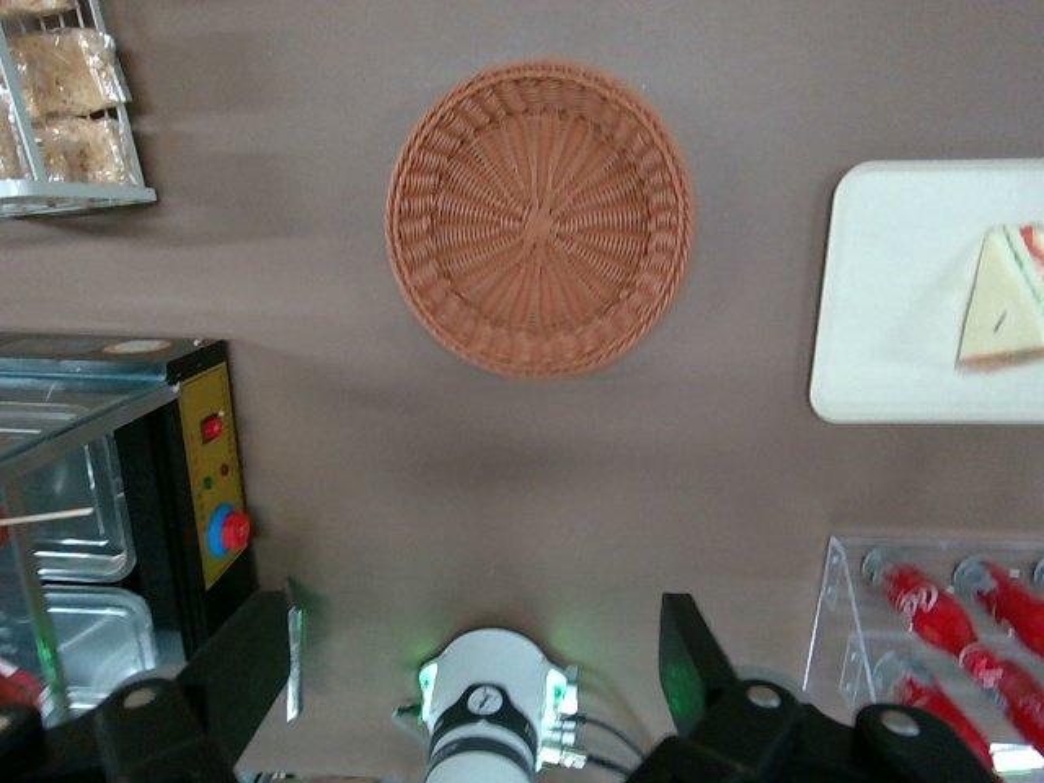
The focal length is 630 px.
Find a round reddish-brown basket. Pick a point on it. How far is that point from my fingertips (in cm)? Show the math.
Where the fingertips would meet: at (479, 602), depth ~ 16.3 cm
Round reddish-brown basket: at (542, 216), depth ~ 63.7 cm
Ahead = object depth - fingertip depth = 63.7 - 16.3 = 47.4 cm
Right of the fingertips ~ 2.8 cm
Down from the fingertips ~ -23.8 cm
Distance = sqrt(ahead**2 + right**2 + down**2) = sqrt(47.4**2 + 2.8**2 + (-23.8)**2) = 53.1 cm
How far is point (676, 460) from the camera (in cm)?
72.0
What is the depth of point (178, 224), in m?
0.671
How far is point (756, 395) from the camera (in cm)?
69.2
